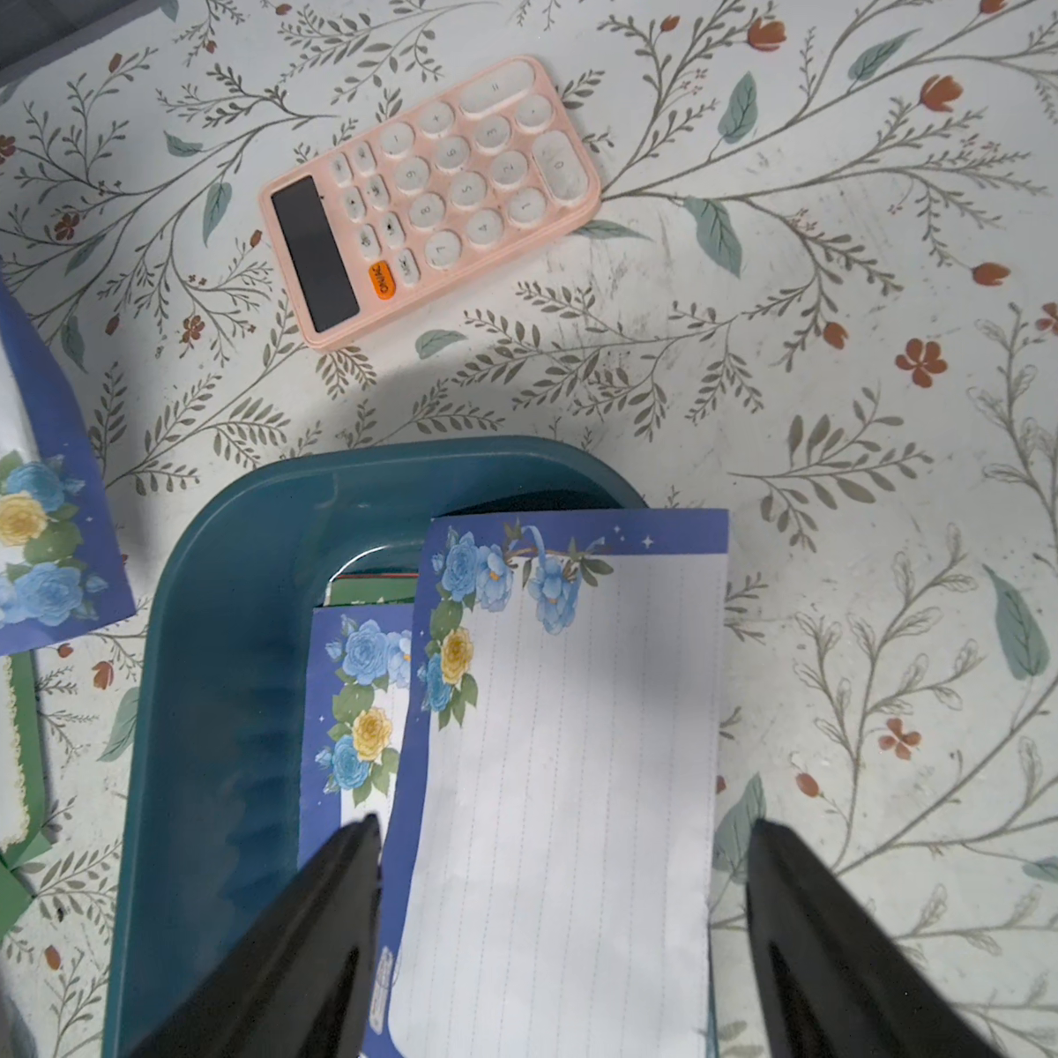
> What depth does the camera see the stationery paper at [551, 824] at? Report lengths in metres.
The stationery paper at [551, 824] appears at a camera distance of 0.171 metres.
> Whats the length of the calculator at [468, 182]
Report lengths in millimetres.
Judging from the image, the calculator at [468, 182] is about 140 millimetres long.
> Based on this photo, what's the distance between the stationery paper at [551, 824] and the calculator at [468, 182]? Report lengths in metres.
As the crow flies, the stationery paper at [551, 824] to the calculator at [468, 182] is 0.236 metres.
